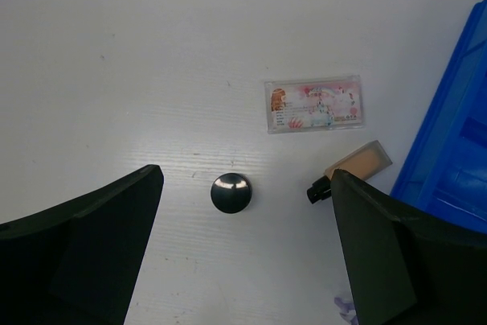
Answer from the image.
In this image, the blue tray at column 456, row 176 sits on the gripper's right.
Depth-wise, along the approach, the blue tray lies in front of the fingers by 120 mm.
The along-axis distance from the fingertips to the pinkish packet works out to 197 mm.
